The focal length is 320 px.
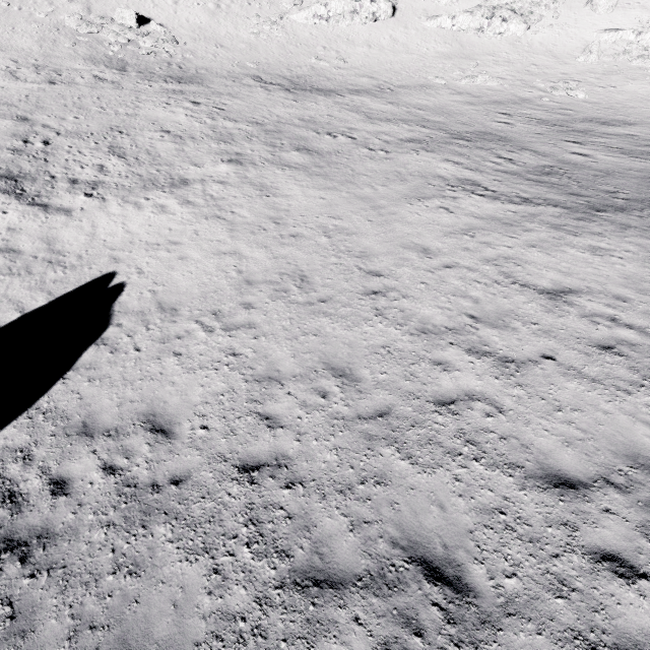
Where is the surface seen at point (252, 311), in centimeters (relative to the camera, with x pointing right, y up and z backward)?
(-217, 41, -970)

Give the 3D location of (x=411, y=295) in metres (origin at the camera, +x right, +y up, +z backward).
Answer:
(2.58, 0.89, -9.66)

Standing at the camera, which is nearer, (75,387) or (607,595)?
(607,595)

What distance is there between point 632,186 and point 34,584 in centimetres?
2284

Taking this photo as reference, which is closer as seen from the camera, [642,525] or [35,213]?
[642,525]

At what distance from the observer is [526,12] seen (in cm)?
3834

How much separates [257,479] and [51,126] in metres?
24.3

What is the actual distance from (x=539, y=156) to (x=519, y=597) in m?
20.6

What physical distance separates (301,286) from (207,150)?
12769 millimetres

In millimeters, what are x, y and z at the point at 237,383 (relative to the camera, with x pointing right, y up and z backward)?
(-2115, -1406, -7824)

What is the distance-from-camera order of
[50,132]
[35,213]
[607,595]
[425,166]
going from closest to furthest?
[607,595]
[35,213]
[425,166]
[50,132]

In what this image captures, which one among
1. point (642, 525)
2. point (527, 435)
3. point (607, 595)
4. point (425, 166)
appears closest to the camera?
point (607, 595)

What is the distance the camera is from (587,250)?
10.5 m

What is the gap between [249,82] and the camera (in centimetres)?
2881

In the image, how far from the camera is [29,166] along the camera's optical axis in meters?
16.0

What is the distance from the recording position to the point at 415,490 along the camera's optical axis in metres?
5.66

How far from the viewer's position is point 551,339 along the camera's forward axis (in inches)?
313

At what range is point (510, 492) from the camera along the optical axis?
18.0 feet

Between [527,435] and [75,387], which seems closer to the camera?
[527,435]

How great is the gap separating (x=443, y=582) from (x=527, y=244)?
10467mm

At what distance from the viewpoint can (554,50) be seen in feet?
115

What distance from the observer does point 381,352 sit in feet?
26.9

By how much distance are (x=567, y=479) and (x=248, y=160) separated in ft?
60.3
